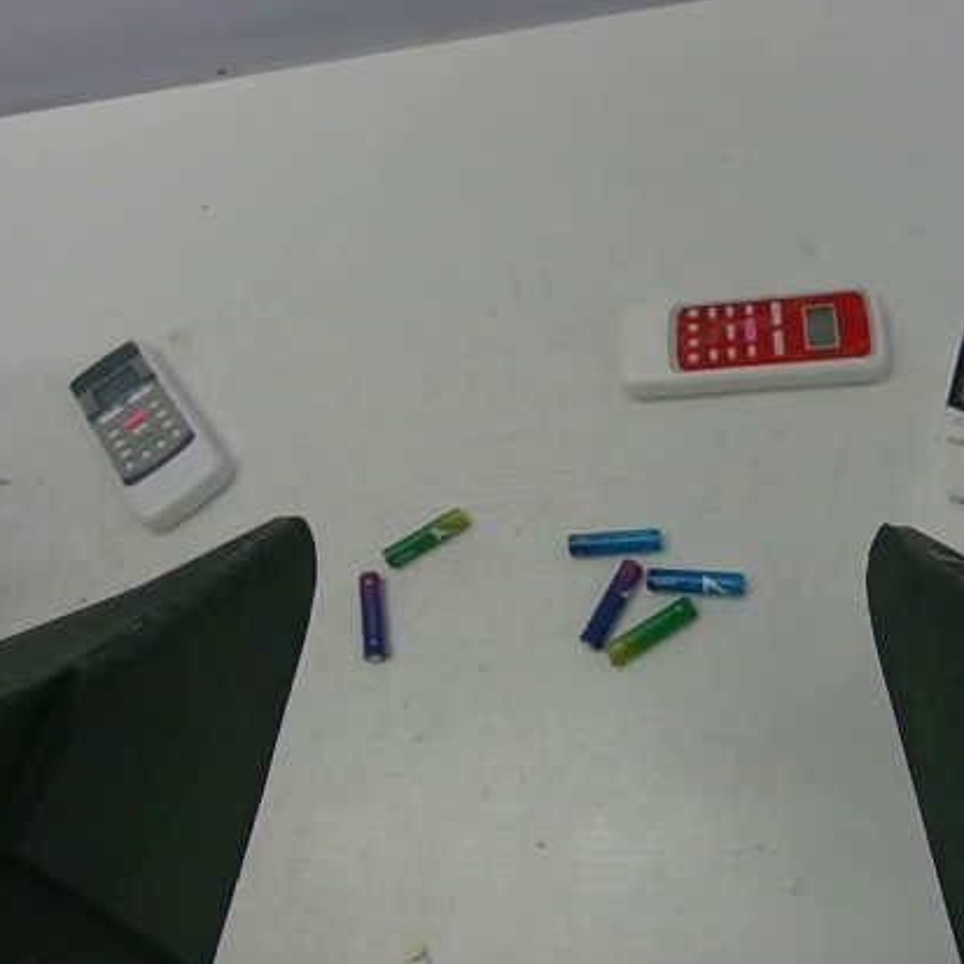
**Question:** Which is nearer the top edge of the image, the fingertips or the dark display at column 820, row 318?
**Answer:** The dark display at column 820, row 318 is closer to the top edge than the fingertips.

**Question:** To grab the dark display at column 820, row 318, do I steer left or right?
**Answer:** Right!

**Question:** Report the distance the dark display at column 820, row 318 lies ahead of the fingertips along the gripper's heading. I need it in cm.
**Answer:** About 25.7 cm along the axis.

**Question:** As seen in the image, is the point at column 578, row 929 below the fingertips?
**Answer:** Yes.

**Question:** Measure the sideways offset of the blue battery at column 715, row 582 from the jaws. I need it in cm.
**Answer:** My estimate is 5.2 cm right.

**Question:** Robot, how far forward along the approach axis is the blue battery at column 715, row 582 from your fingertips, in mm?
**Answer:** Close to 129 mm.

